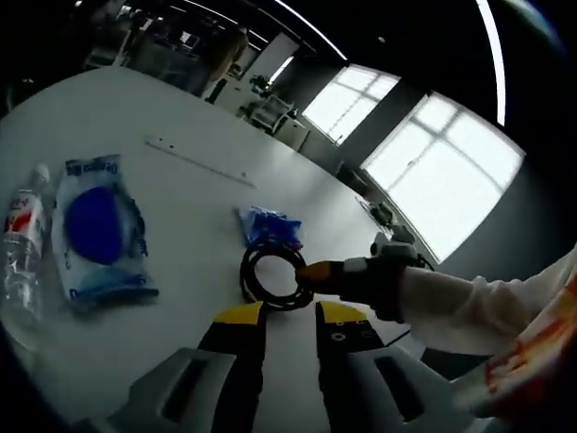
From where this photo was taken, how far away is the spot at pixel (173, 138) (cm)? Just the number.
38.9

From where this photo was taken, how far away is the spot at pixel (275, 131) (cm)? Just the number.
320.2

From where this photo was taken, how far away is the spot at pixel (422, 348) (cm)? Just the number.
43.6

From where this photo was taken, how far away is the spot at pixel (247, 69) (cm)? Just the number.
442.4

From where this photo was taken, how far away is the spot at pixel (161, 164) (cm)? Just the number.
30.8

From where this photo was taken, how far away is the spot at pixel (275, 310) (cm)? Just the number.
24.7

